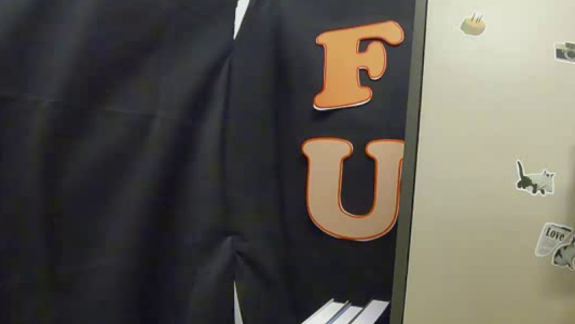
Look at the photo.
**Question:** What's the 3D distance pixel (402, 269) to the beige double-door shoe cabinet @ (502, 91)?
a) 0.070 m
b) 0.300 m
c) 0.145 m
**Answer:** b) 0.300 m

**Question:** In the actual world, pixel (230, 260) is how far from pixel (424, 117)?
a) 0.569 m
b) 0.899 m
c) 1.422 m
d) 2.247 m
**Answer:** b) 0.899 m

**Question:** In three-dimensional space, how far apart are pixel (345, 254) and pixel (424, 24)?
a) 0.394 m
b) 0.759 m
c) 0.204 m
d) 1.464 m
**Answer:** b) 0.759 m

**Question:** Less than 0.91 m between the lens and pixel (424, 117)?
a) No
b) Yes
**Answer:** b) Yes

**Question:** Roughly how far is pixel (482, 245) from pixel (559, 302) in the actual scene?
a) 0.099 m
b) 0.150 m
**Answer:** b) 0.150 m

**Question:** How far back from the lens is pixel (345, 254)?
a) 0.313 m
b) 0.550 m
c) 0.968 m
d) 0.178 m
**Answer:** c) 0.968 m

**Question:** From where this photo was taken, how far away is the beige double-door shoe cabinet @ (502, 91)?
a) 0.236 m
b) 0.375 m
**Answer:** b) 0.375 m

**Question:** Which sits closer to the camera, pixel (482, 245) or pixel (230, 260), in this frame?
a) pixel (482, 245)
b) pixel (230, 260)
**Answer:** a) pixel (482, 245)

